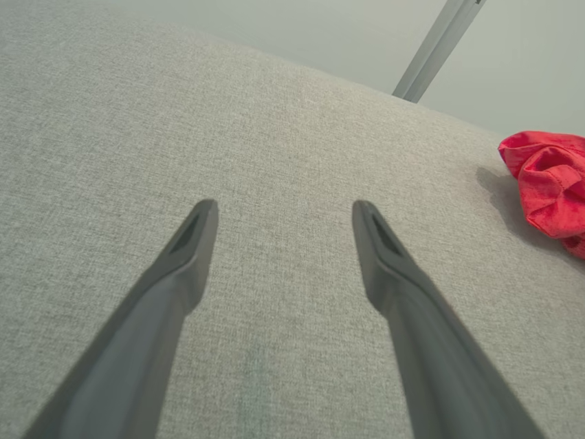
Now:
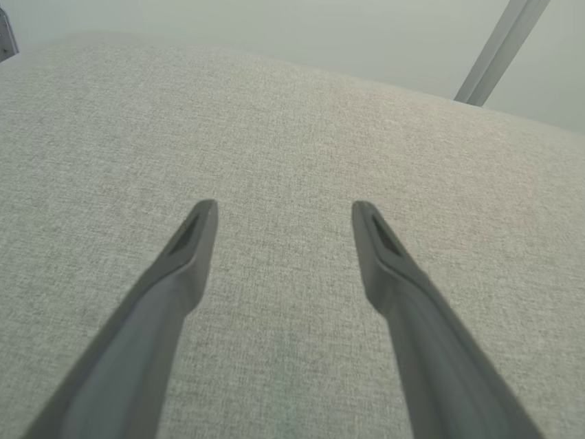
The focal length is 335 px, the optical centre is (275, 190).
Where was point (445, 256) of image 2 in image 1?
[334, 221]
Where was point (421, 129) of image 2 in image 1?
[339, 111]
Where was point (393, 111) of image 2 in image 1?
[317, 93]
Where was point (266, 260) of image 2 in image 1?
[163, 214]
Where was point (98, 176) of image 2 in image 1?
[3, 127]
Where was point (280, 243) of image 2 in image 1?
[180, 200]
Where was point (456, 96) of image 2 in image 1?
[393, 91]
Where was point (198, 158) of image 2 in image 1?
[111, 118]
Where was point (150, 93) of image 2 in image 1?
[71, 53]
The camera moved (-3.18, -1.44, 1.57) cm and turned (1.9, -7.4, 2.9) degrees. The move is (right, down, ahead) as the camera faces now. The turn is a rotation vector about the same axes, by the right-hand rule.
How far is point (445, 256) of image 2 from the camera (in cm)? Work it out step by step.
Same point in image 1: (334, 221)
Lens distortion: small
Without the rotation = (334, 221) rotated by (-1.9, 7.4, -2.9) degrees = (382, 229)
Parallax in x = 382 - 445 = -63 px
Pixels from centre = 382 - 275 = 107 px
Depth = (focal length · move right - pixels from centre · move ahead) / parallax = (335 · (-3.18) - 107 · 1.57) / (-63) = (-1065.3 - 167.99) / (-63) = -1233.29 / (-63) = 19.6 cm
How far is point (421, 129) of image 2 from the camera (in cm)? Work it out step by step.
Same point in image 1: (339, 111)
Lens distortion: small
Without the rotation = (339, 111) rotated by (-1.9, 7.4, -2.9) degrees = (381, 116)
Parallax in x = 381 - 421 = -40 px
Pixels from centre = 381 - 275 = 106 px
Depth = (focal length · move right - pixels from centre · move ahead) / parallax = (335 · (-3.18) - 106 · 1.57) / (-40) = (-1065.3 - 166.42) / (-40) = -1231.72 / (-40) = 30.8 cm
